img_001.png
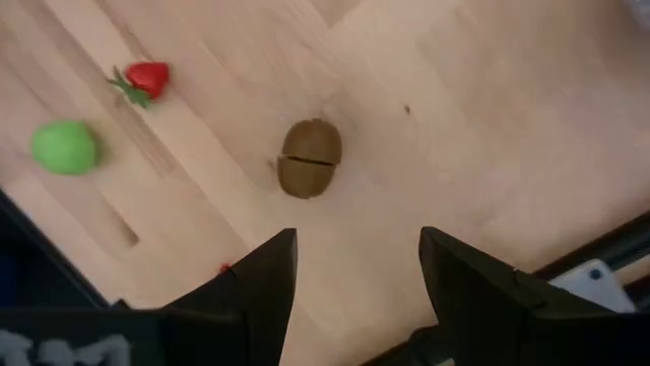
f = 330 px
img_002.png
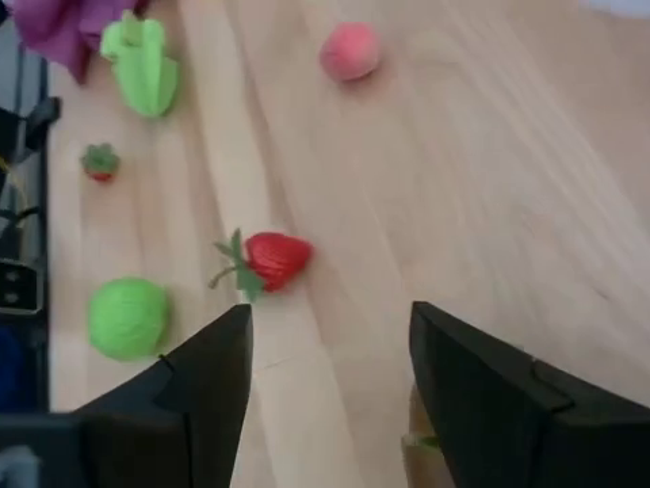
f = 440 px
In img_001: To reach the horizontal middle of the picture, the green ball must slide right.
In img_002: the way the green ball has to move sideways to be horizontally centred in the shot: right.
